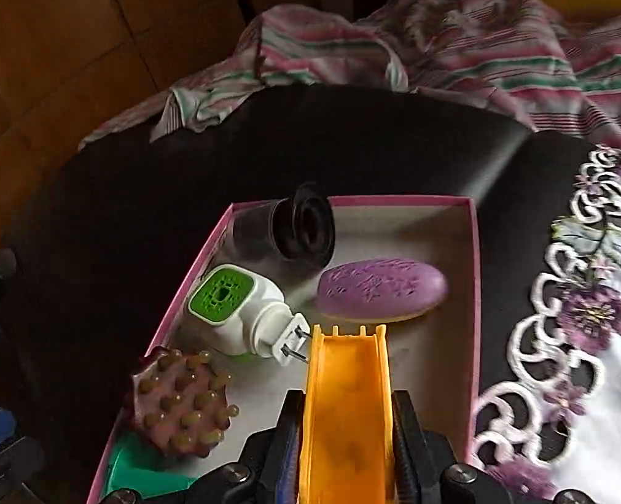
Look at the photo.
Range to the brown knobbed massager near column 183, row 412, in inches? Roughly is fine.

7 inches.

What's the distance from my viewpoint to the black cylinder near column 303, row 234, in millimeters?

239 millimeters.

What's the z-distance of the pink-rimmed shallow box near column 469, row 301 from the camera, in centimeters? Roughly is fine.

19 centimeters.

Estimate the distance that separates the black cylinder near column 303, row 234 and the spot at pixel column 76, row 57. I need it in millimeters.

944 millimeters.

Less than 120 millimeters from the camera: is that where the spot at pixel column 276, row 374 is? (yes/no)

No.

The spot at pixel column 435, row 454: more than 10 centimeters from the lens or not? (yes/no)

No.

